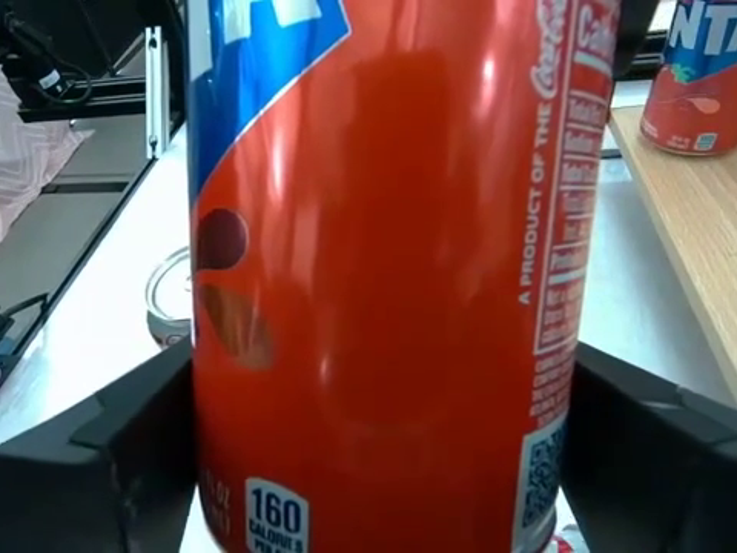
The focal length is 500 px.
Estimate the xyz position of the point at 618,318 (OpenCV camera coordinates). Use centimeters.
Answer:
(16.5, 2.8, 34.7)

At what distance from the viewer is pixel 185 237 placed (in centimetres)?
45.4

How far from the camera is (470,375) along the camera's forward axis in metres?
0.068

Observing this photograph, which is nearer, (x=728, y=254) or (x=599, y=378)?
(x=599, y=378)

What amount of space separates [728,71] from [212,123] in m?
0.367

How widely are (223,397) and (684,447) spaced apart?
2.54 inches

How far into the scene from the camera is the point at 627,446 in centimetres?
8.0

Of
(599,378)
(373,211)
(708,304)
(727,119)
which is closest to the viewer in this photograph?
(373,211)

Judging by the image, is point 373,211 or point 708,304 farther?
point 708,304

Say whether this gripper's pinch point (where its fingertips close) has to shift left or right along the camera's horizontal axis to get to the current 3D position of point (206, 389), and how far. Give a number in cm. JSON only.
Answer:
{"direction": "left", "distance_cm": 2.6}

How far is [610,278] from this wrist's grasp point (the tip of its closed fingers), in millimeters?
311

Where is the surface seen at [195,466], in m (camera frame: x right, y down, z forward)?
(-0.029, 0.032, 0.081)

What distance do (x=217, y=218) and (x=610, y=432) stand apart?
0.231 ft

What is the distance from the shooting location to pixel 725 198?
343mm

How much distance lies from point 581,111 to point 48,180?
2.578 meters

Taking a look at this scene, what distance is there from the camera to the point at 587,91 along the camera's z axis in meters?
0.068

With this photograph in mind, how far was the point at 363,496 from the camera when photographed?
70mm

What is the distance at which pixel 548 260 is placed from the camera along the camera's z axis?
0.228 feet

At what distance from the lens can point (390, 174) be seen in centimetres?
6.2

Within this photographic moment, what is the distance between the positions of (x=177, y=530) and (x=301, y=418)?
30 millimetres

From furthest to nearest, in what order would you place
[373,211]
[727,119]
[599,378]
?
[727,119] → [599,378] → [373,211]

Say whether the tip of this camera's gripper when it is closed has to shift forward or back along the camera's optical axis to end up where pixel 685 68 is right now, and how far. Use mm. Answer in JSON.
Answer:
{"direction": "forward", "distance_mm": 224}

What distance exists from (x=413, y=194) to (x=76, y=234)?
210.6cm

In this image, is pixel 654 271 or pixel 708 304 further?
pixel 654 271

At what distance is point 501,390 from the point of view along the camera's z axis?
0.070 meters

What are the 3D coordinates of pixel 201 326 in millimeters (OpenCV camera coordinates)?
(-27, 8, 77)

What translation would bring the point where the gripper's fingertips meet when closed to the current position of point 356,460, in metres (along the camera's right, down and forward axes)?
(-0.002, 0.007, -0.041)
